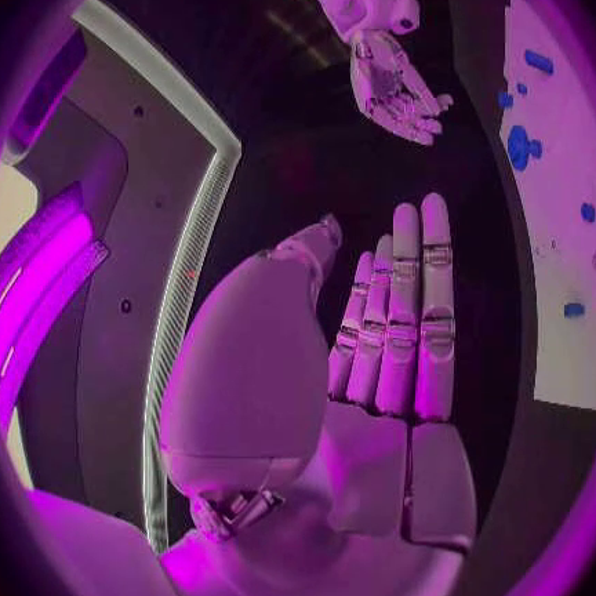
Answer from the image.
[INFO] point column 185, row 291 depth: 128.0 centimetres
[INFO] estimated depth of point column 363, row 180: 75.9 centimetres
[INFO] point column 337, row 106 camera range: 95.8 centimetres
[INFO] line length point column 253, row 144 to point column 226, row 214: 64.1 centimetres
